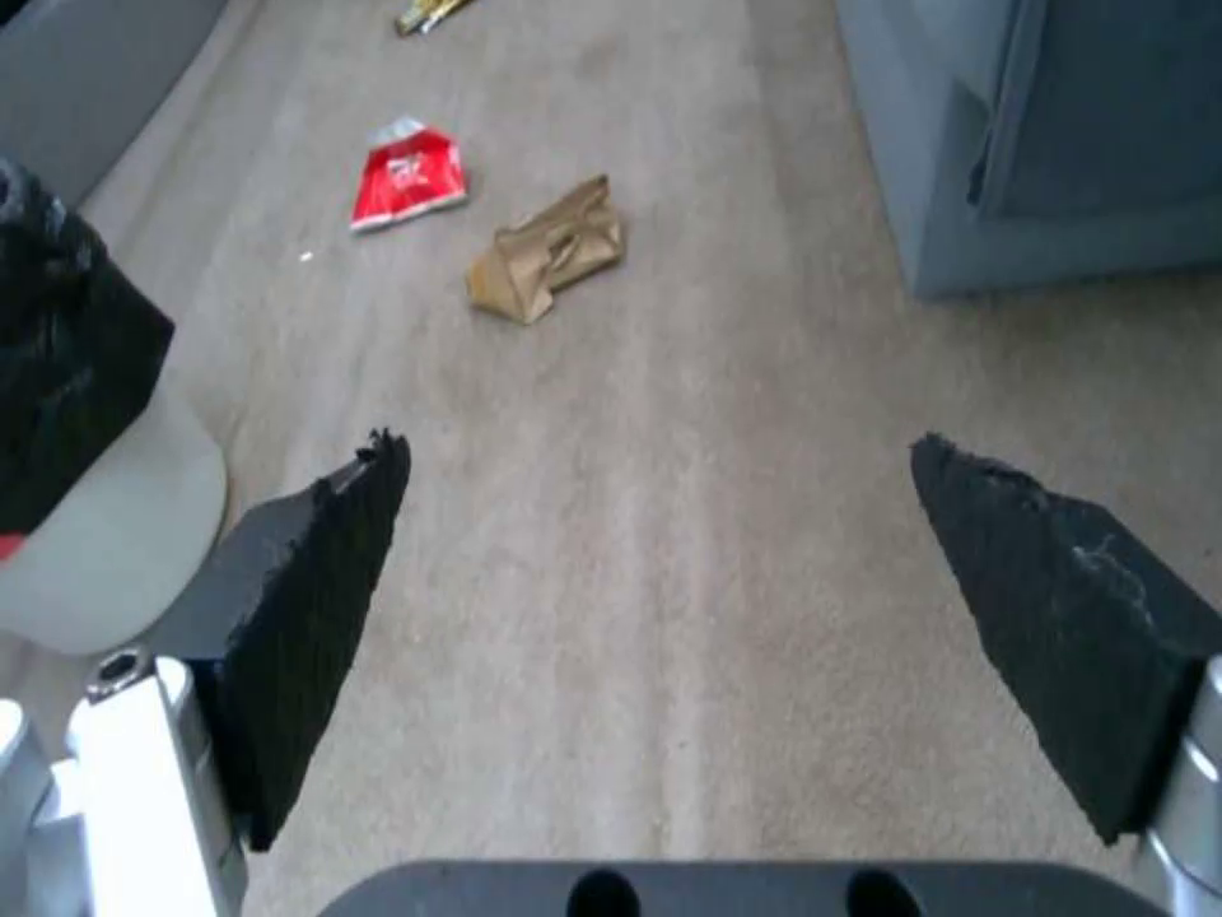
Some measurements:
Question: Do you think the red wrapper or the brown paper bag is closer to the camera?
Answer: the brown paper bag

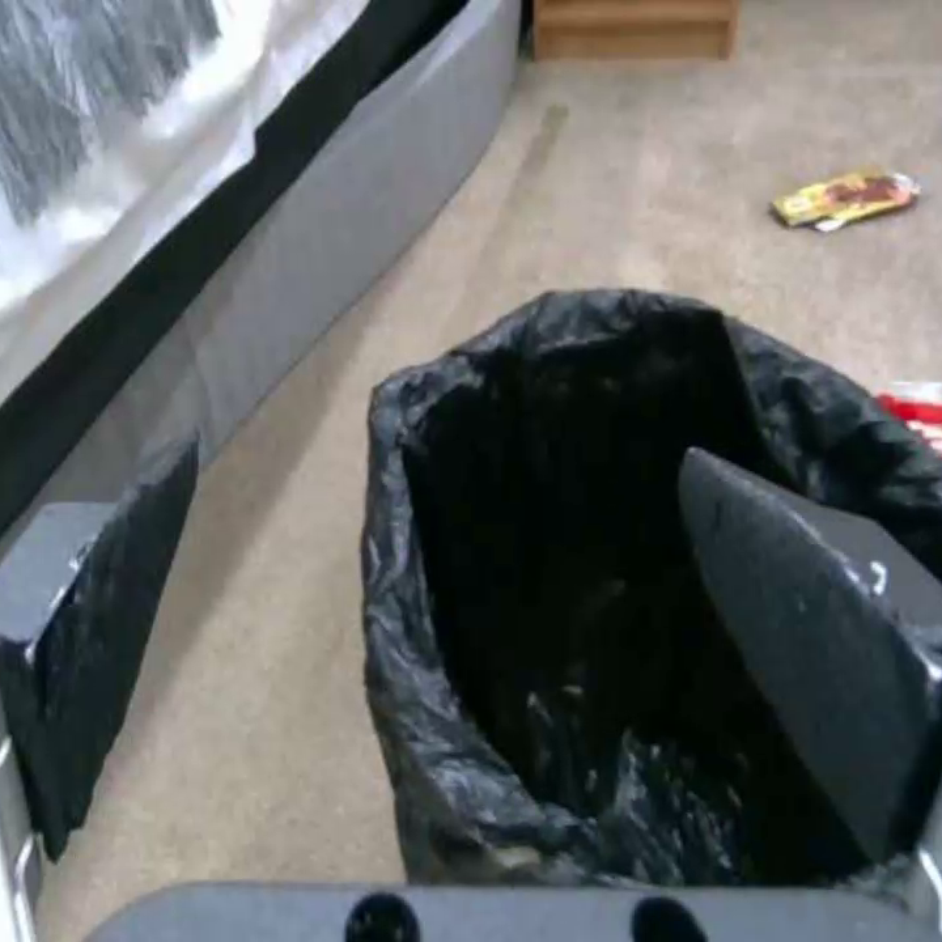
Question: Do you think the bin or the gold wrapper is closer to the camera?
Answer: the bin

